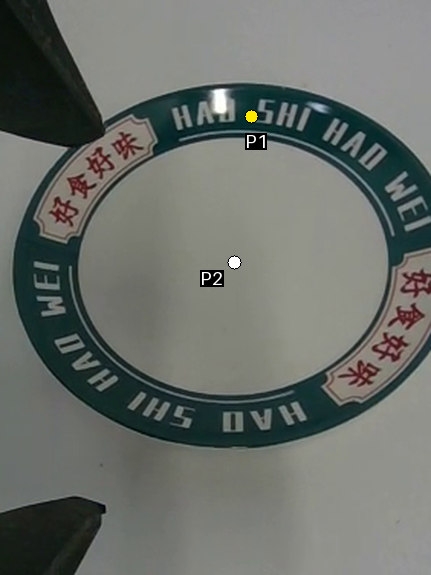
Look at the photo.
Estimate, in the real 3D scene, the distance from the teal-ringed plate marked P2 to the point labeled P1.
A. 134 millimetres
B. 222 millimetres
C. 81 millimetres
C
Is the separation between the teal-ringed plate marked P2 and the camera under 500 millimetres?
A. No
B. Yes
B
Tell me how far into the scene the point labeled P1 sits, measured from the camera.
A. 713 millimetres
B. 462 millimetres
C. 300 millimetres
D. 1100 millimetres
C
